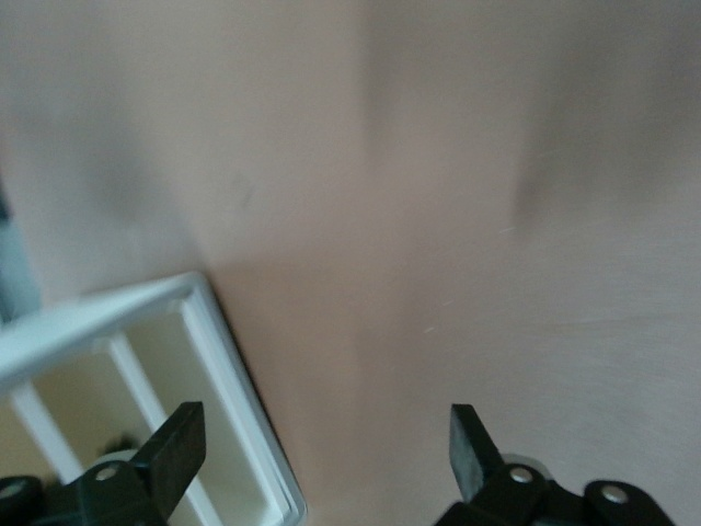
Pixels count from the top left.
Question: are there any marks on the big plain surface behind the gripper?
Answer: yeah, it has a few small pale scuffs or scratches on it.

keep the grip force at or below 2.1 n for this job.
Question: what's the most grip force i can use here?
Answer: you can go up to 2.1 n.

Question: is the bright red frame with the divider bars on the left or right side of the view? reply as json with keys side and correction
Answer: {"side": "left", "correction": "the frame is white, not red"}

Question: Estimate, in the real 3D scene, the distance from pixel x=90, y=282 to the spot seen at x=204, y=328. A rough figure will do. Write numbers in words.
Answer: Eleven inches.

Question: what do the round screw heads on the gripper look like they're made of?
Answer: shiny metal

